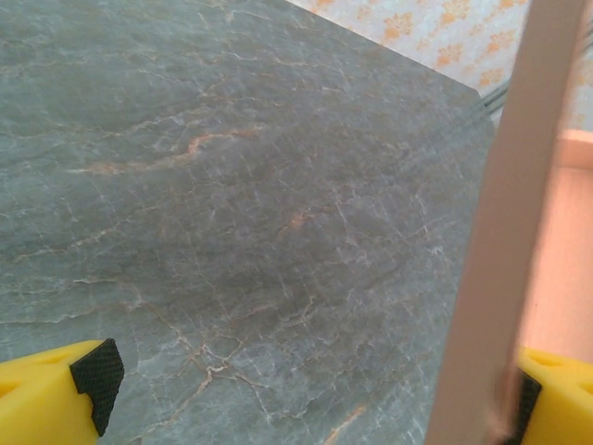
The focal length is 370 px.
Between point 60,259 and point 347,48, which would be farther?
point 347,48

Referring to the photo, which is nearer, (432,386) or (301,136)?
(432,386)

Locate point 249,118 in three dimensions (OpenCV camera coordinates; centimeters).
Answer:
(-4.3, -10.6, 36.6)

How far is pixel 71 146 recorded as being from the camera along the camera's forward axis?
0.846 ft

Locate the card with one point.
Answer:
(500, 232)

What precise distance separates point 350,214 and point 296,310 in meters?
0.133

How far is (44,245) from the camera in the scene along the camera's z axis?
0.732 ft

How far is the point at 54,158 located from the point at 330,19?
459mm

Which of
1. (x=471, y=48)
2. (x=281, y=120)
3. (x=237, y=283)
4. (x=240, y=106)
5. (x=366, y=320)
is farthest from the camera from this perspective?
(x=471, y=48)

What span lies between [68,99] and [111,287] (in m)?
0.149

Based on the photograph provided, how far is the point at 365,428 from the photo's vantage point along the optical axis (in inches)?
11.43

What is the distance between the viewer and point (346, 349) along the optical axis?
31.3 centimetres

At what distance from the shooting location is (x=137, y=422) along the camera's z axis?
0.211 m

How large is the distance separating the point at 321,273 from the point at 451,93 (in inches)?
21.32

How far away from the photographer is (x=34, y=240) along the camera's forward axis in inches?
8.71

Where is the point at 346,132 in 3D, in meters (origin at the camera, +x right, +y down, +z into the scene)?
(0.066, -0.112, 0.448)

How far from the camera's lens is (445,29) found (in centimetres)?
61.3

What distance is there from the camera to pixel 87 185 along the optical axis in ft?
0.828
